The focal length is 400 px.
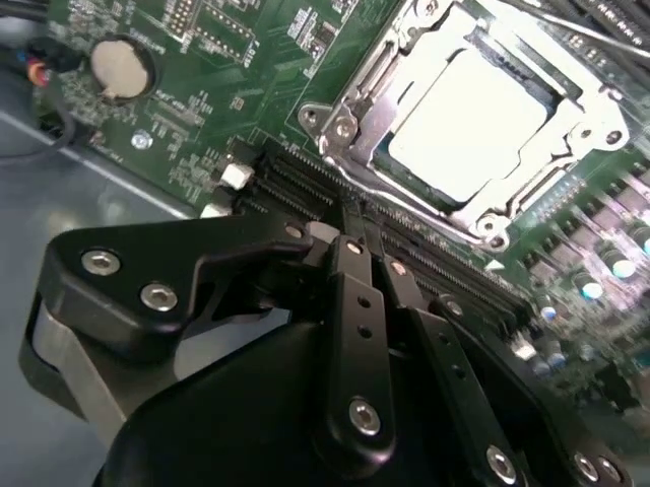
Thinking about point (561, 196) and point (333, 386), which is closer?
point (333, 386)

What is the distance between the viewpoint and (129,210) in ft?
0.52

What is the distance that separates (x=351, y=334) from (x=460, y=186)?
94 mm

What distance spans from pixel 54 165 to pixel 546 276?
20.3 cm

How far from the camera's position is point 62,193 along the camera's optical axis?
14.7cm

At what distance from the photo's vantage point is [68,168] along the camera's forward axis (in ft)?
0.51

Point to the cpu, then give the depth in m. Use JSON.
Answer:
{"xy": [468, 122], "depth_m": 0.138}

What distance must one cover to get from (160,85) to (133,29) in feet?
0.07

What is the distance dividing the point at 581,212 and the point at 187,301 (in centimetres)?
15.6

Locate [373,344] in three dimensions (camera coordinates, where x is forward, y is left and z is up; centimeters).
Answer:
(8.0, -1.0, -2.0)

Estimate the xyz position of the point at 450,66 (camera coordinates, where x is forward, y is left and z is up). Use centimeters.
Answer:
(12.9, -4.1, 5.6)

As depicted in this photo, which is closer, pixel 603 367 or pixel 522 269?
pixel 522 269

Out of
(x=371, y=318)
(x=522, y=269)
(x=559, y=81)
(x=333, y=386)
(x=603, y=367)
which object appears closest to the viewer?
(x=333, y=386)

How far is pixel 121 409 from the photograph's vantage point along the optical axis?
0.200 ft

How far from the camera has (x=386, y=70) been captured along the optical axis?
0.13 m

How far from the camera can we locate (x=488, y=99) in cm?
13.2

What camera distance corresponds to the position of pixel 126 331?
0.07m

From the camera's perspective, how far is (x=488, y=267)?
0.18 m
